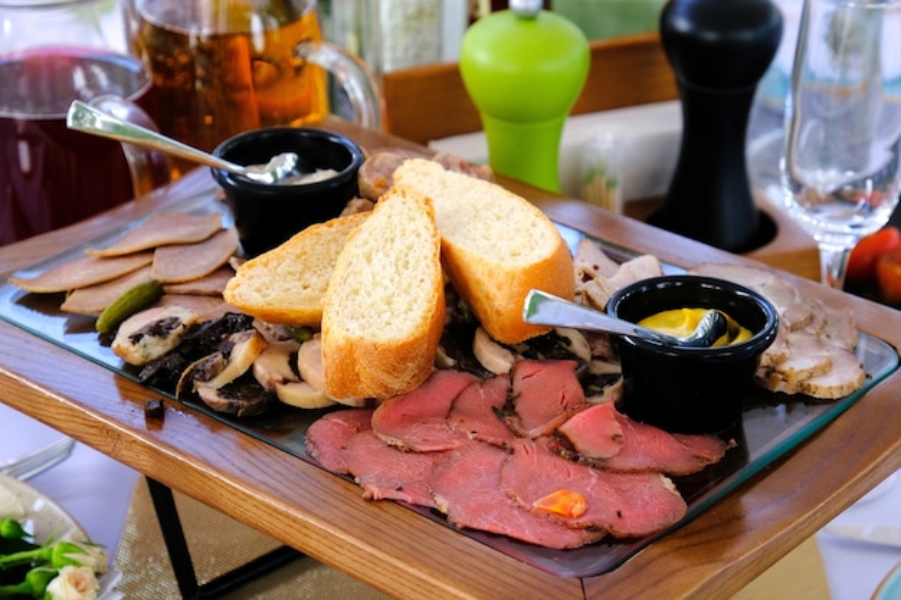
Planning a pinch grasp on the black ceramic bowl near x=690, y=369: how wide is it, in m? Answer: 0.070 meters
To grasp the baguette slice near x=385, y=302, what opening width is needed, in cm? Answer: Close to 5.3 centimeters.
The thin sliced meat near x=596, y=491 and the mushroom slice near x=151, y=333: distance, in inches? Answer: Approximately 9.2 inches.
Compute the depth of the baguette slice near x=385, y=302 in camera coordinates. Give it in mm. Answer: Somewhere near 837 millimeters.
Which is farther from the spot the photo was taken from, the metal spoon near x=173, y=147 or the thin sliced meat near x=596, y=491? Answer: The metal spoon lies farther out.
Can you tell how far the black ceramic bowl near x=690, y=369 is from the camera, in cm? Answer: The camera is 78.2 centimeters from the black ceramic bowl near x=690, y=369.
